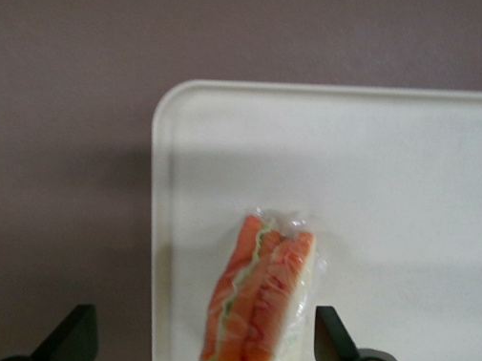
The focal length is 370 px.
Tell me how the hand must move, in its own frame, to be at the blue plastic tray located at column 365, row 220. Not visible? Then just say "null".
null
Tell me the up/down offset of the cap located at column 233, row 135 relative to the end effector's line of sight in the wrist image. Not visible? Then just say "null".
null
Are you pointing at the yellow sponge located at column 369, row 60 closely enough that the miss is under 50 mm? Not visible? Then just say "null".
null
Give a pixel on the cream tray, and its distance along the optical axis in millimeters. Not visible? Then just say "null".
column 424, row 169, 249 mm
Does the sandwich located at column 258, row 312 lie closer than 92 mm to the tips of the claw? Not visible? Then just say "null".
Yes
